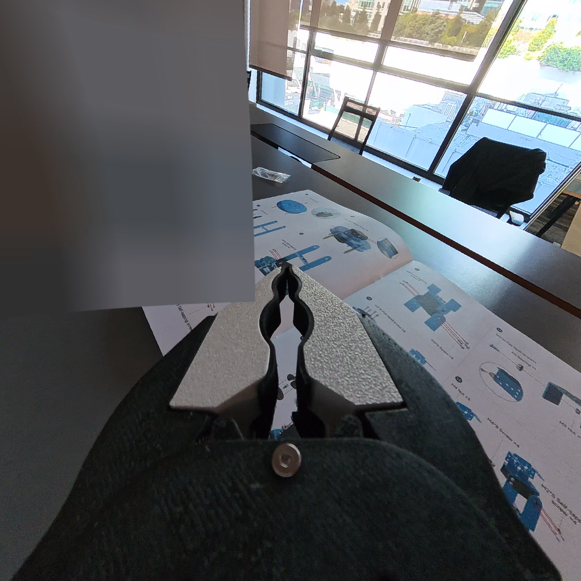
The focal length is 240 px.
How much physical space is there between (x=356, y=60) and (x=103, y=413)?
4.441m

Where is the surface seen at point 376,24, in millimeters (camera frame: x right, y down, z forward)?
(1015, -3149, 2884)

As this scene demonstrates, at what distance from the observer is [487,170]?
197.6 centimetres

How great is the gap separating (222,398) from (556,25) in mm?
3657

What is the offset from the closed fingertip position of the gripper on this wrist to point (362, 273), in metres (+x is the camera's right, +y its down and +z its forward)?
(0.078, -0.005, 0.106)

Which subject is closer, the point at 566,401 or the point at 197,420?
the point at 197,420

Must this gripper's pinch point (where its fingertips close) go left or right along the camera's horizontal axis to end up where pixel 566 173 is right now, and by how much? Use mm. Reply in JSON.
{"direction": "right", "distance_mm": 2596}

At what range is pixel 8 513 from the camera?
0.371ft

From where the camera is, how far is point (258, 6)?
377.1 cm

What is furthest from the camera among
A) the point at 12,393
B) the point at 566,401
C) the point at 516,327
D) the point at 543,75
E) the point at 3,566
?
the point at 543,75

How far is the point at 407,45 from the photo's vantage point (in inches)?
108.48

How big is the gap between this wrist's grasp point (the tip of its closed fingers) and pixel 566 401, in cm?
24.8

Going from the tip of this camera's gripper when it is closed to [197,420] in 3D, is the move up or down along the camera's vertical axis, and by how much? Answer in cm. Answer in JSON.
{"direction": "down", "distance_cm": 4.6}

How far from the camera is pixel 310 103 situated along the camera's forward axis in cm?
396.1

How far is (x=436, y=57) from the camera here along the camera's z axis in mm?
2614

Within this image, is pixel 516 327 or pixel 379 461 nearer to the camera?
pixel 379 461

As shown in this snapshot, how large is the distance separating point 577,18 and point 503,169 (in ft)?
4.290

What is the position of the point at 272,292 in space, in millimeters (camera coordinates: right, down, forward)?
(-8, 1, 109)

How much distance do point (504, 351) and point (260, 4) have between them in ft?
18.663

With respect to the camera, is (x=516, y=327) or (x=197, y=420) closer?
(x=197, y=420)

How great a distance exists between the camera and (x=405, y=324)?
22.6 cm

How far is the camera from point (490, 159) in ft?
6.401

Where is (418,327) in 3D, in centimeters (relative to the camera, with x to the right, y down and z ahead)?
(11.8, 3.4, 22.5)

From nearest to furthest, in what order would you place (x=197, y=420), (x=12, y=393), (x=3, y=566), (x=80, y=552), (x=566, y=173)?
1. (x=80, y=552)
2. (x=197, y=420)
3. (x=3, y=566)
4. (x=12, y=393)
5. (x=566, y=173)

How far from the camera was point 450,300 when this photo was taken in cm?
25.6

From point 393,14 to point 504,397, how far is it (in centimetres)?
418.1
